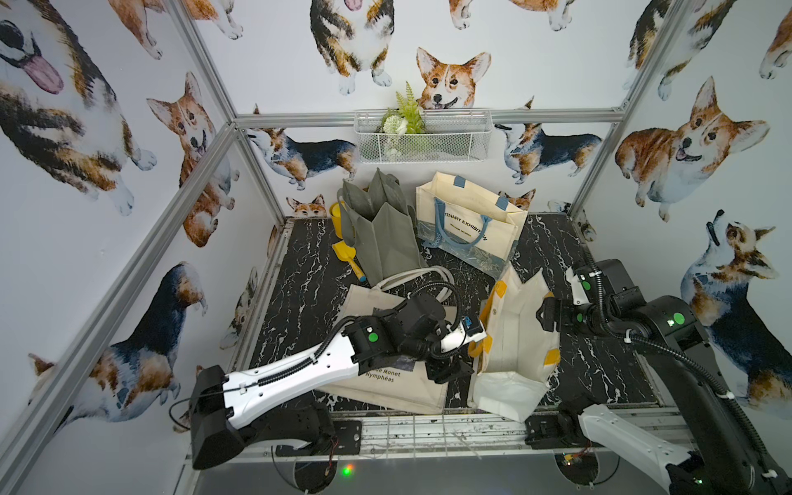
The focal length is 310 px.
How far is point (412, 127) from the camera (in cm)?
84.8
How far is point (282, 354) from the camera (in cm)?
89.0
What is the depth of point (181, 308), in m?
0.72
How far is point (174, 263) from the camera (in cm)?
71.0
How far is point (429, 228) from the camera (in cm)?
110.9
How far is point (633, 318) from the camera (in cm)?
43.5
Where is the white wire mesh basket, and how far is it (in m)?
(449, 135), 0.860 m
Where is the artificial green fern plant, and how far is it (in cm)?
(406, 119), 83.4 cm
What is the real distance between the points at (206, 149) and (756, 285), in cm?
130.8
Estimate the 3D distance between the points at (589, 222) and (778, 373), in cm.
70.3
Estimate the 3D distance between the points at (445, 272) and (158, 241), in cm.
76.6
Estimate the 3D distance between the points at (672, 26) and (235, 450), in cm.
126.2
